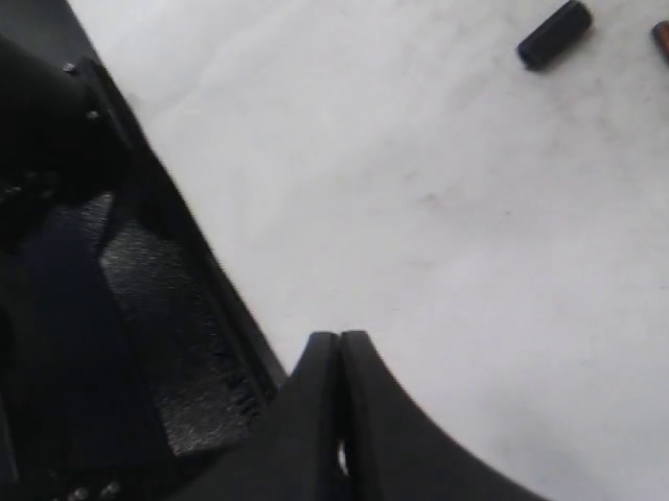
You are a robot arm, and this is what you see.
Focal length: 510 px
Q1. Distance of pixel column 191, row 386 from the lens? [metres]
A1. approx. 0.306 metres

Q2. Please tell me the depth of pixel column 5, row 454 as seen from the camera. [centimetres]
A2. approx. 36.2 centimetres

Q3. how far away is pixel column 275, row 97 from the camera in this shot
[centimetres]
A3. approx. 35.6 centimetres

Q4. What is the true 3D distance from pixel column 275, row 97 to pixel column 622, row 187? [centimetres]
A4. approx. 22.2 centimetres

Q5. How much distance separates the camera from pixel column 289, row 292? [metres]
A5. approx. 0.308 metres

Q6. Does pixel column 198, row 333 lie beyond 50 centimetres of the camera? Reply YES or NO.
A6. NO

